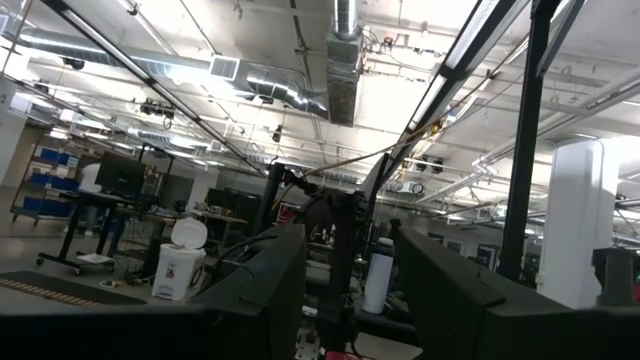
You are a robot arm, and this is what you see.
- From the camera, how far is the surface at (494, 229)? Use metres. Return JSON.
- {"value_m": 5.106}
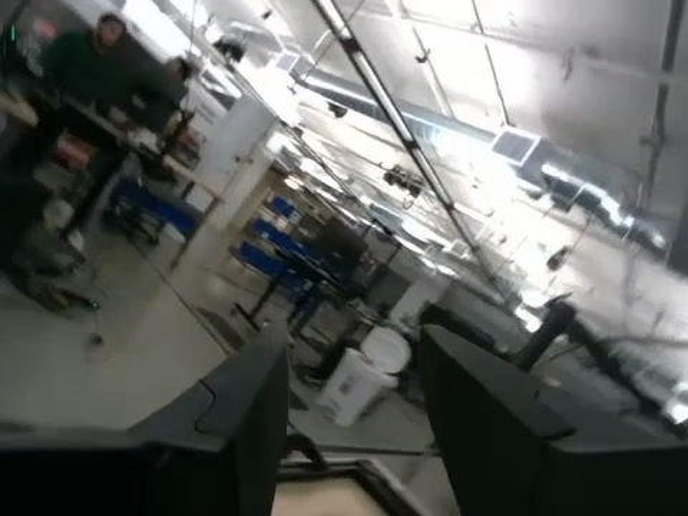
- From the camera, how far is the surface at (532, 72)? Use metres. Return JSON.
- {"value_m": 3.076}
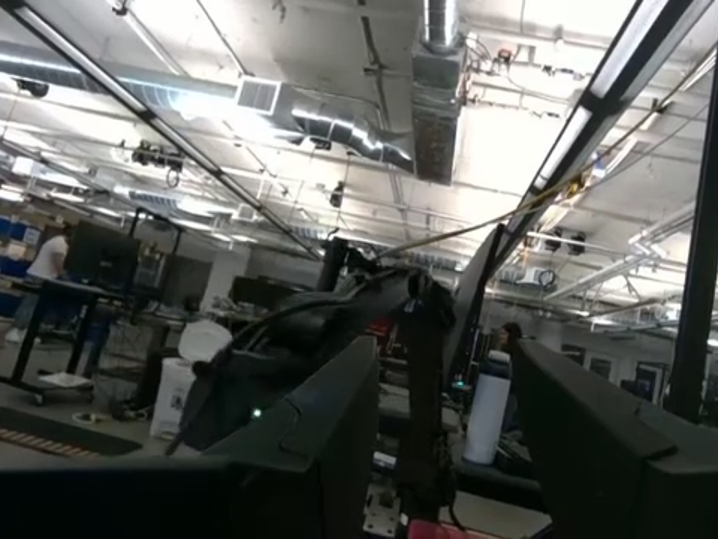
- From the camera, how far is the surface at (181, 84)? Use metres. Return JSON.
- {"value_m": 3.447}
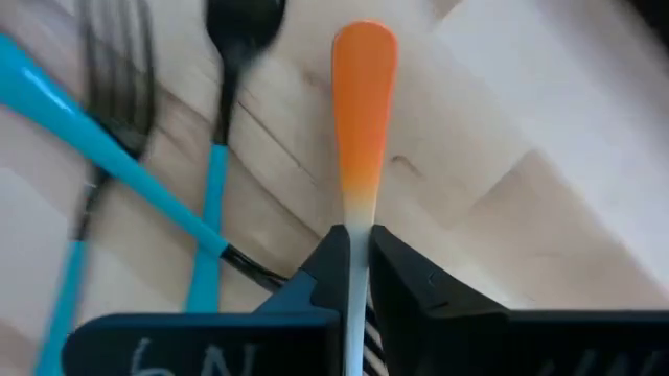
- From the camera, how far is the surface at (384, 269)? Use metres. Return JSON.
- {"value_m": 0.083}
